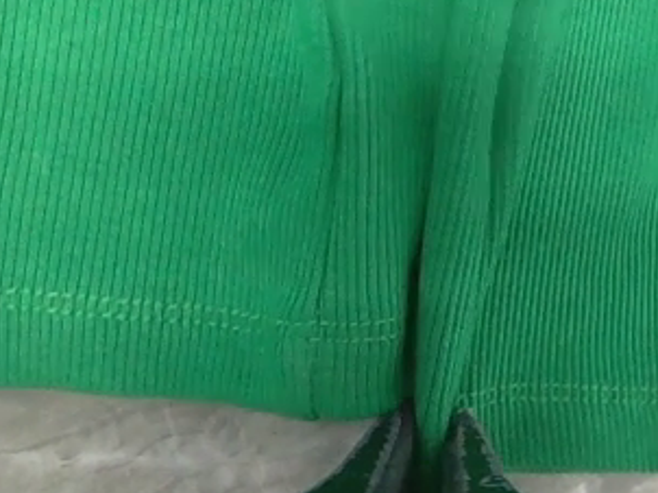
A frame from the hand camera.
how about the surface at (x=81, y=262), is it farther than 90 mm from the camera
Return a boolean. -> True
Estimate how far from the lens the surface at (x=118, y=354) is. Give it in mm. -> 153 mm.
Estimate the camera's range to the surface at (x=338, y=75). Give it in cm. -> 14.8 cm.
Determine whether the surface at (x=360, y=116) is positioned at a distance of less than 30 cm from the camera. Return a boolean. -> True
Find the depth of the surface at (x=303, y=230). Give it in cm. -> 15.3 cm.
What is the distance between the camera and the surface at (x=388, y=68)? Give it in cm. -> 14.8 cm.
